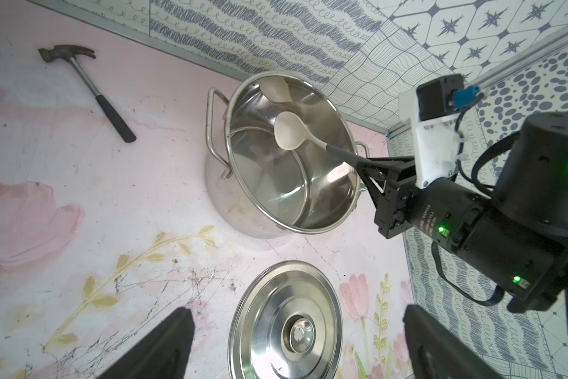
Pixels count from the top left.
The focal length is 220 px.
Q1. Along the approach direction, how far is the spoon at pixel (292, 132) past the fingertips? Use cm.
A1. About 42.9 centimetres

Q2. how far sideways is the spoon at pixel (292, 132) from the tool tip
Use cm.
A2. 1.2 centimetres left

Q3. Work out how far left or right the steel pot at pixel (277, 191) is from the claw. Use cm.
A3. 4.8 centimetres left

